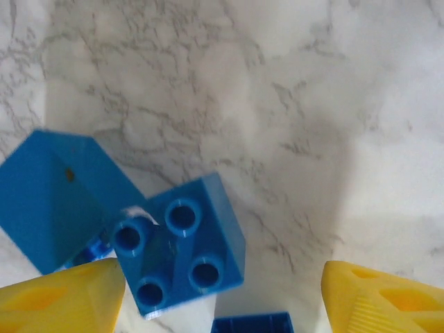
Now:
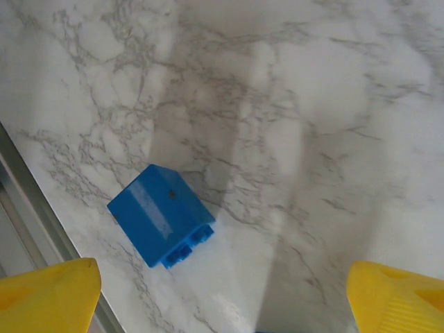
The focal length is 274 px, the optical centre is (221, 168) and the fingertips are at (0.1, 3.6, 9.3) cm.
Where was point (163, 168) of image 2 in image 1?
[58, 134]
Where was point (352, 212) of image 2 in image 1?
[317, 155]
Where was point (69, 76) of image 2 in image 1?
out of view
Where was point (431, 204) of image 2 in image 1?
[411, 134]
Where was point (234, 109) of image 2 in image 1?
[151, 37]
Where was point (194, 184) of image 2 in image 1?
[112, 146]
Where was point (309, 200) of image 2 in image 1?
[262, 148]
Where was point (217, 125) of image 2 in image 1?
[131, 62]
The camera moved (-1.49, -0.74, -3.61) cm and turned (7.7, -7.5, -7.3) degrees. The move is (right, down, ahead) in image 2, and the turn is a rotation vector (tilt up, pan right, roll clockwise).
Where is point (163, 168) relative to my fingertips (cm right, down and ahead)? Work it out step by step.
In image 1: (58, 134)
Lens distortion: small
Without the rotation = (58, 134) rotated by (-7.7, 7.5, 7.3) degrees = (108, 155)
Shift in x = 108 - 163 = -55 px
Pixels from centre = 108 - 221 = -113 px
Depth = (focal length · move right - pixels from centre · move ahead) / shift = (274 · (-1.49) - (-113) · (-3.61)) / (-55) = (-408.26 - 407.93) / (-55) = -816.19 / (-55) = 14.8 cm
Right of the camera = (x - centre x) · depth / focal length = (163 - 221) · 14.8 / 274 = -3.1 cm
Down from the camera = (y - centre y) · depth / focal length = (168 - 168) · 14.8 / 274 = 0.0 cm
From the fingertips = (right, down, depth) - fingertips = (-3.1, 0.0, 14.8) - (0.1, 3.6, 9.3) = (-3.2, -3.6, 5.5) cm
Between the fingers? no
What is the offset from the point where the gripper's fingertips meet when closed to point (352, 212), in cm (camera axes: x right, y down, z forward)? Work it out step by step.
In image 1: (317, 155)
Lens distortion: small
Without the rotation = (317, 155) rotated by (-7.7, 7.5, 7.3) degrees = (359, 208)
Shift in x = 359 - 352 = 7 px, too small to triangulate
Depth by eye ≈ 13.8 cm
Right of the camera = (x - centre x) · depth / focal length = (352 - 221) · 13.8 / 274 = 6.6 cm
Down from the camera = (y - centre y) · depth / focal length = (212 - 168) · 13.8 / 274 = 2.2 cm
From the fingertips = (right, down, depth) - fingertips = (6.6, 2.2, 13.8) - (0.1, 3.6, 9.3) = (6.5, -1.4, 4.5) cm
Between the fingers? no
